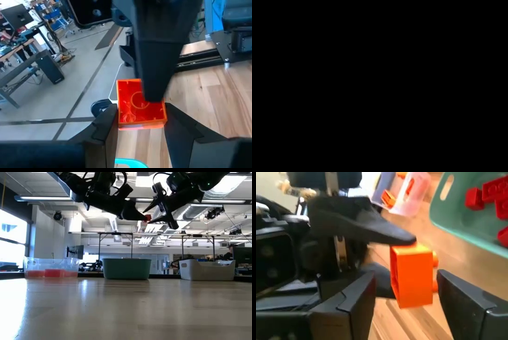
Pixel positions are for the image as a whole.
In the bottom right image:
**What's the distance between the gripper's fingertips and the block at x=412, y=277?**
0.4 centimeters

